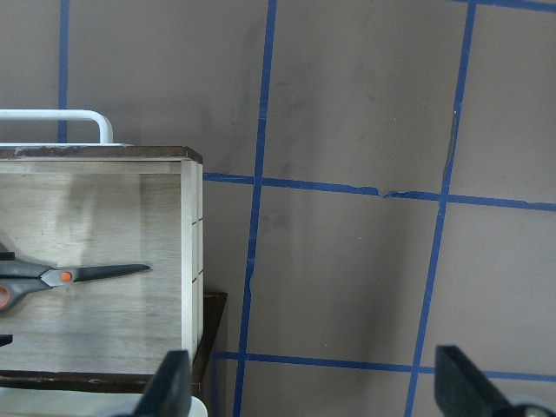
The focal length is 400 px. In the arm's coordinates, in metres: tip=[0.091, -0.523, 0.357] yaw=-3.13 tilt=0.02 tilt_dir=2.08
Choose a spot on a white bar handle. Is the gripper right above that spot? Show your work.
White bar handle: pixel (6, 113)
Where the gripper would land: (287, 224)
Offset right in the image ≈ -0.256 m
Offset up in the image ≈ 0.127 m
Image right, in the arm's axes = (cos(yaw), sin(yaw)) = (cos(-3.13), sin(-3.13)) = (-1.000, -0.012)
Image up, in the arm's axes = (-sin(yaw), cos(yaw)) = (0.012, -1.000)
Move = offset right * image right + offset up * image up = -0.256 * (-1.000, -0.012) + 0.127 * (0.012, -1.000) = (0.258, -0.124) m
Goal = tip + move = (0.091, -0.523) + (0.258, -0.124) = (0.349, -0.647) m
Distance to move = sqrt(0.258^2 + (-0.124)^2) = 0.286 m
Lined up (within 0.02 m)? 0.286 >= 0.02, so no
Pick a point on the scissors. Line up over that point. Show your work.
Scissors: pixel (22, 277)
Where the gripper would land: (287, 224)
Offset right in the image ≈ -0.266 m
Offset up in the image ≈ -0.030 m
Image right, in the arm's axes = (cos(yaw), sin(yaw)) = (cos(-3.13), sin(-3.13)) = (-1.000, -0.012)
Image up, in the arm's axes = (-sin(yaw), cos(yaw)) = (0.012, -1.000)
Move = offset right * image right + offset up * image up = -0.266 * (-1.000, -0.012) + (-0.030) * (0.012, -1.000) = (0.266, 0.033) m
Goal = tip + move = (0.091, -0.523) + (0.266, 0.033) = (0.357, -0.490) m
Distance to move = sqrt(0.266^2 + 0.033^2) = 0.268 m
Lined up to begin with (within 0.02 m)? 0.268 >= 0.02, so no
